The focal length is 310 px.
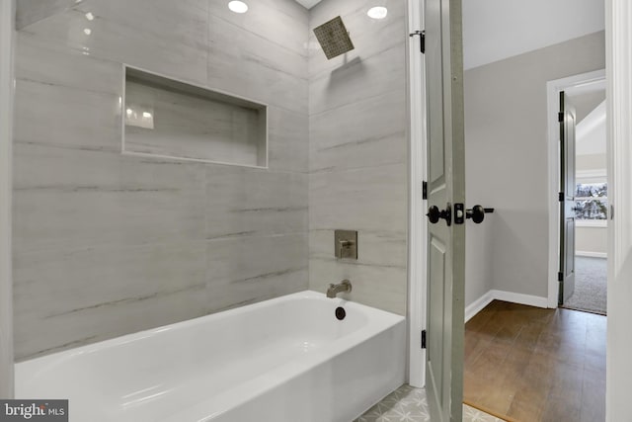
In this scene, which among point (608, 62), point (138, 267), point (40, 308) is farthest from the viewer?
point (138, 267)

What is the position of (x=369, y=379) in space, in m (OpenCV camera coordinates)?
(0.26, 0.82, 1.49)

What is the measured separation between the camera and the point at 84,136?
1.34 metres

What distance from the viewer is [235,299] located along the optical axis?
6.13 feet

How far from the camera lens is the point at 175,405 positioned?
4.17 ft

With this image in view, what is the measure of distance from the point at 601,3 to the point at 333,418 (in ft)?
10.7

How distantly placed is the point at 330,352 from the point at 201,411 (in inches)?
22.2

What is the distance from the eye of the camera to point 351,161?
2.02 meters

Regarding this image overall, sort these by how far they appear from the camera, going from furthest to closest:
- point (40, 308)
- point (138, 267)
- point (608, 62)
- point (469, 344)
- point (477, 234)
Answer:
1. point (477, 234)
2. point (469, 344)
3. point (138, 267)
4. point (40, 308)
5. point (608, 62)

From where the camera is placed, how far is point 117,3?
142cm

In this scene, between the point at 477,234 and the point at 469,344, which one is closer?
the point at 469,344

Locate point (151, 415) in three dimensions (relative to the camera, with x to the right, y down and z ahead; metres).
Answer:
(-0.64, 0.79, 1.19)

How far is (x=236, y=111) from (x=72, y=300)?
4.44ft

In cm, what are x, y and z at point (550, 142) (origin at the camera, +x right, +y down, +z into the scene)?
(222, -64, 291)

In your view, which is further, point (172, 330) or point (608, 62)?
point (172, 330)

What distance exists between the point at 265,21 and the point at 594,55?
2843 mm

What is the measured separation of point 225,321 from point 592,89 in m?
3.98

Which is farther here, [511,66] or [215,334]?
[511,66]

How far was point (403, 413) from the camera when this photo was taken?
1.46 metres

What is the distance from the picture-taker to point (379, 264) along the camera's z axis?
187 centimetres

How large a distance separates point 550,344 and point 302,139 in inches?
90.1

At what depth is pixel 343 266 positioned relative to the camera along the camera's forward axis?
207 centimetres

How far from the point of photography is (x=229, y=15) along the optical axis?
6.02ft
